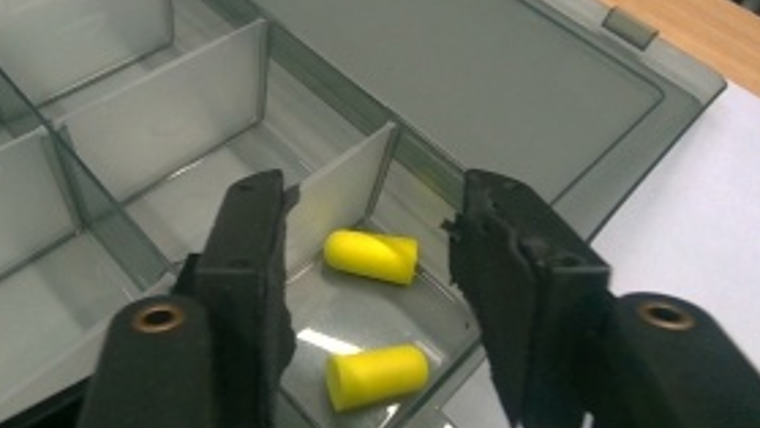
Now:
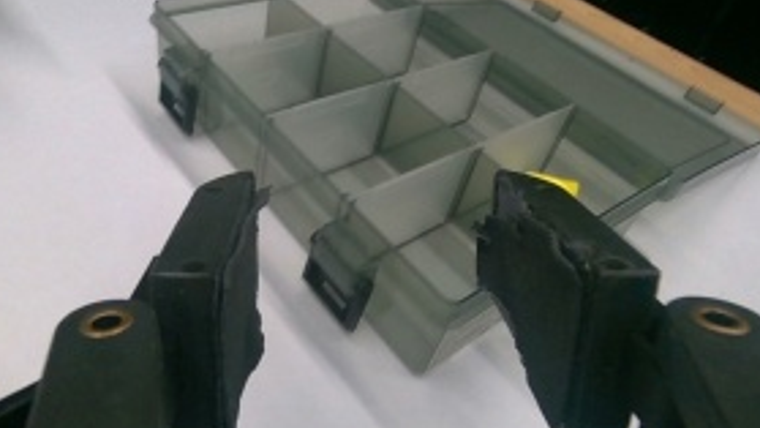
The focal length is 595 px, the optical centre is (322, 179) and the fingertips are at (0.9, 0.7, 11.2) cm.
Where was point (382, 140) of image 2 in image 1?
[86, 206]
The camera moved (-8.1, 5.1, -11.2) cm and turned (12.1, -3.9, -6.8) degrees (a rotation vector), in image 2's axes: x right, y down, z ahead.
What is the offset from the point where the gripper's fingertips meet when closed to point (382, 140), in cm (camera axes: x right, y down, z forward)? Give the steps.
In image 1: (86, 206)
Lens distortion: small
Without the rotation = (86, 206) rotated by (-12.1, 3.9, 6.8) degrees = (117, 306)
Shift in x = 117 - 382 = -265 px
Pixels from centre = 117 - 322 = -205 px
Depth = (focal length · move right - pixels from centre · move ahead) / shift = (595 · (-8.1) - (-205) · (-11.2)) / (-265) = (-4819.5 - 2296) / (-265) = -7115.5 / (-265) = 26.9 cm
Right of the camera = (x - centre x) · depth / focal length = (382 - 322) · 26.9 / 595 = 2.7 cm
Down from the camera = (y - centre y) · depth / focal length = (140 - 179) · 26.9 / 595 = -1.8 cm
From the fingertips = (right, down, depth) - fingertips = (2.7, -1.8, 26.9) - (0.9, 0.7, 11.2) = (1.8, -2.5, 15.7) cm
If I closed now, would that point be between the fingertips? no
